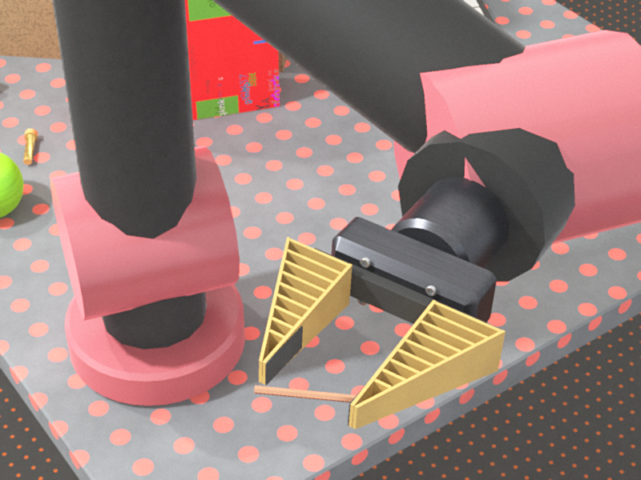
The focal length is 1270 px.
[INFO] pixel (34, 309) camera range: 104 cm
[INFO] the bolt at (30, 145) depth estimate: 119 cm
[INFO] depth at pixel (259, 58): 121 cm
